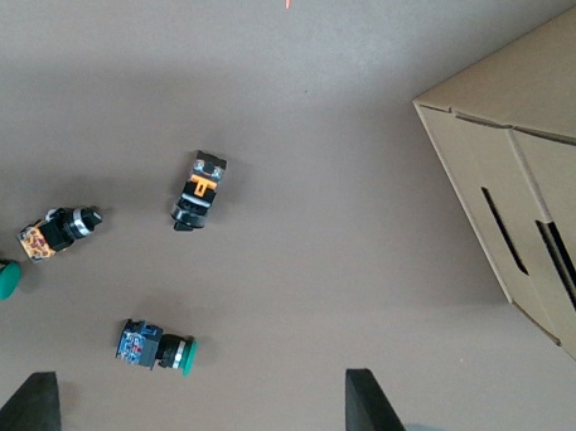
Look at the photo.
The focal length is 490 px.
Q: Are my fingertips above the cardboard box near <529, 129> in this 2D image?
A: No
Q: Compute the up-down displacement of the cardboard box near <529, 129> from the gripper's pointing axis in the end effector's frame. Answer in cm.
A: up by 8.7
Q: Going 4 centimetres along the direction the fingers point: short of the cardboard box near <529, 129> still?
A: Yes
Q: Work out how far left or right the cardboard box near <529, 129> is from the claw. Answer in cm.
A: right by 17.2
